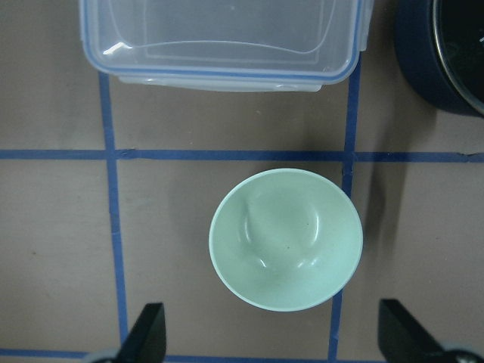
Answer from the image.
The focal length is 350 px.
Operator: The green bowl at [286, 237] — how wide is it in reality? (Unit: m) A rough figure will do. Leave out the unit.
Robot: 0.13
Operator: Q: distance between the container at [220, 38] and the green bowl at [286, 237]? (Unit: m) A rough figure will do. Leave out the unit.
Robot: 0.20
